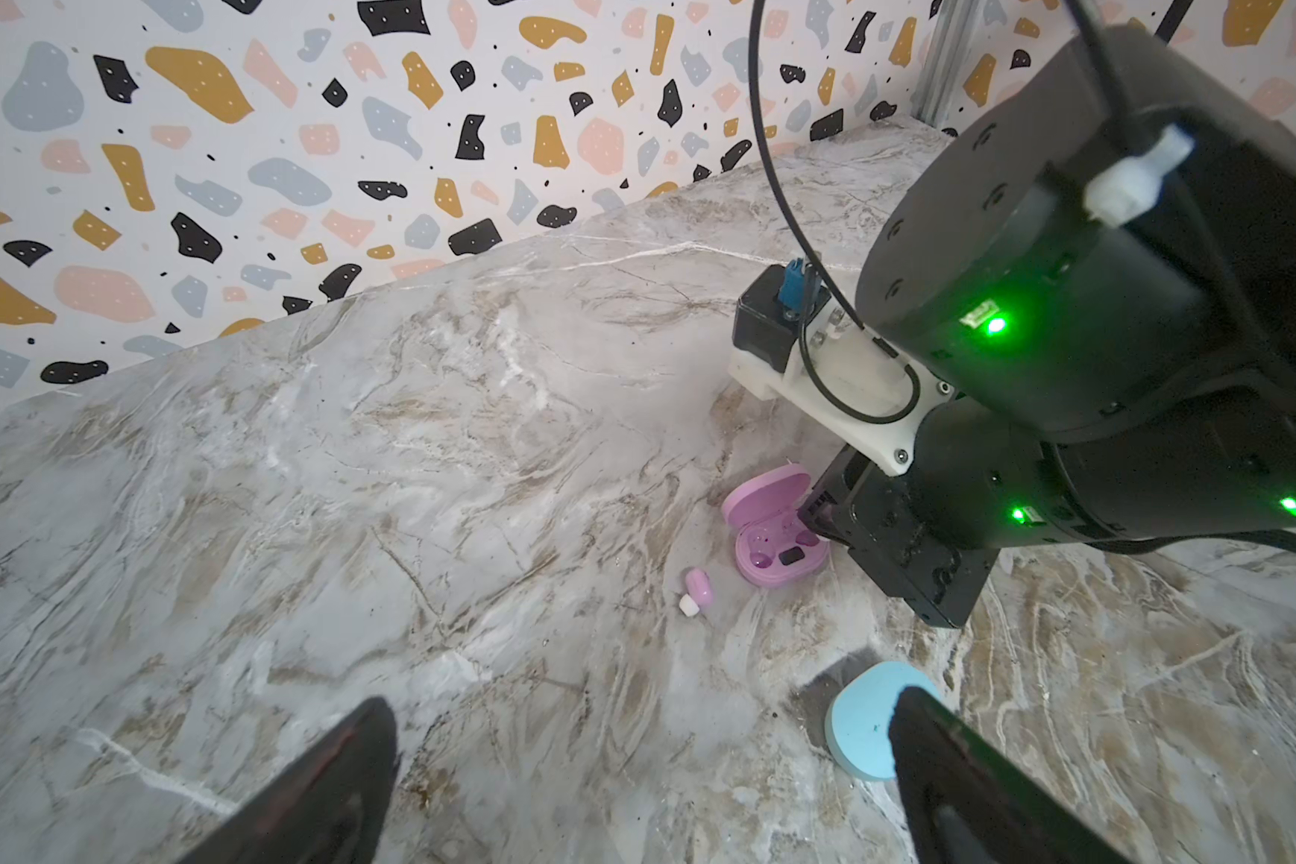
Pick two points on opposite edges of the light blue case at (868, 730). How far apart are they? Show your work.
True size ≈ 5.9 cm
Opposite edges: (846, 770), (906, 662)
Size in the image = √((906 − 846)² + (770 − 662)²) = 124 px
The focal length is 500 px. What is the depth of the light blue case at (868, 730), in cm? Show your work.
Depth = focal length × true size / size in the image = 500 × 5.9 / 124 = 23.8 cm
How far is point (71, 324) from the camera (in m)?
0.458
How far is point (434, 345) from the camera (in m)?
0.472
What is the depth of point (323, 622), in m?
0.318
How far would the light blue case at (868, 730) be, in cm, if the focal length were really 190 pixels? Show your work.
Depth = focal length × true size / size in the image = 190 × 5.9 / 124 = 9.0 cm
